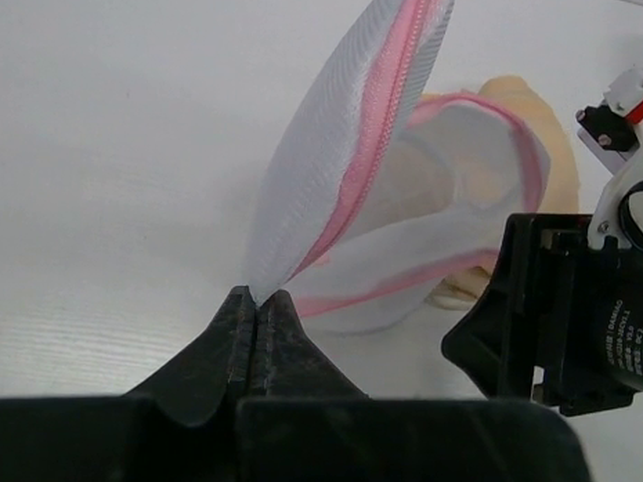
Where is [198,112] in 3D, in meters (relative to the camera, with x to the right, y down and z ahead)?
(-0.101, -0.105, 0.437)

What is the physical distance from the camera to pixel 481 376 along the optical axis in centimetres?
30.6

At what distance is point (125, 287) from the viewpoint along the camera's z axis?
0.38 meters

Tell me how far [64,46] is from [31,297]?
0.21m

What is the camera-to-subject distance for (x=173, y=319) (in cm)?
37.8

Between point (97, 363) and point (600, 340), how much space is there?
0.30m

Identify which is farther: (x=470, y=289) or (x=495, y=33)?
(x=495, y=33)

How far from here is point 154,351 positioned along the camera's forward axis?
0.37 metres

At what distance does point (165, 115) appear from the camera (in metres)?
0.43

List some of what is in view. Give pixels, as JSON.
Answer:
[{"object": "peach bra", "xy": [524, 130]}, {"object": "laundry bag", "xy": [418, 199]}]

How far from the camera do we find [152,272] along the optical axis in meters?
0.39

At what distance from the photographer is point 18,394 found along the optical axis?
13.35 inches

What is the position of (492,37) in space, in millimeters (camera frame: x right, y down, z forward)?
(167, -198, 537)

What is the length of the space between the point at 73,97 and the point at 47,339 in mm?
192

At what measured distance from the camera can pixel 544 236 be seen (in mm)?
259

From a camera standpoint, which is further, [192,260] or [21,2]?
[21,2]

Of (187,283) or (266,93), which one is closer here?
(187,283)
